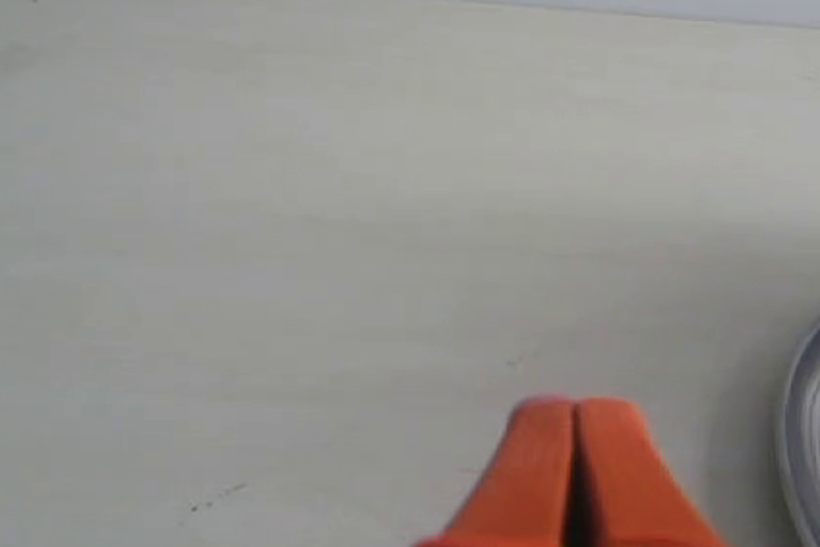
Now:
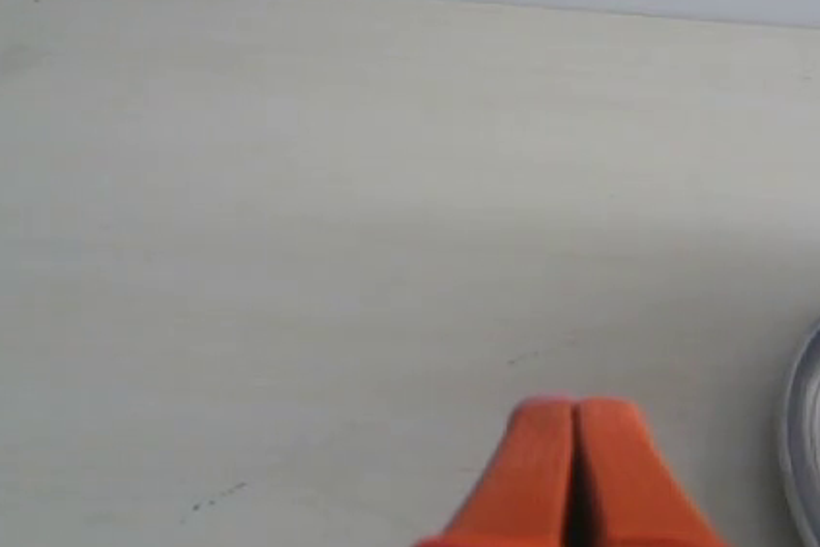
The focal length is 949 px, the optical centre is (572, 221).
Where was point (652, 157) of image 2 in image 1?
[651, 157]
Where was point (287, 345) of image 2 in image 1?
[284, 345]
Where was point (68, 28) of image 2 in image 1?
[66, 27]
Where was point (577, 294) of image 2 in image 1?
[575, 295]
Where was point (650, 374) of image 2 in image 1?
[649, 374]
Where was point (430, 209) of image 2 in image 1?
[428, 209]
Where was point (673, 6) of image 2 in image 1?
[672, 6]
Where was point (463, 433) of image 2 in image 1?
[460, 434]
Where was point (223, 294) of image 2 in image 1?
[220, 294]
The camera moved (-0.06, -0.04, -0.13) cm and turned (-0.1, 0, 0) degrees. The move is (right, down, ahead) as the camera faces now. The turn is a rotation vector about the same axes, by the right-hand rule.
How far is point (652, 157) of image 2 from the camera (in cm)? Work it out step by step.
In image 1: (651, 157)
Lens distortion: small
With the camera's turn undone = (651, 157) rotated by (0.1, 0, 0) degrees = (651, 155)
Shift in y = 155 - 157 = -2 px, too small to triangulate
Estimated depth: about 50.4 cm
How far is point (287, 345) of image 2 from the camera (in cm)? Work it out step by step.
In image 1: (284, 345)
Lens distortion: small
With the camera's turn undone = (284, 345) rotated by (0.1, 0, 0) degrees = (284, 343)
Shift in x = 284 - 287 = -3 px, too small to triangulate
Estimated depth: about 37.1 cm
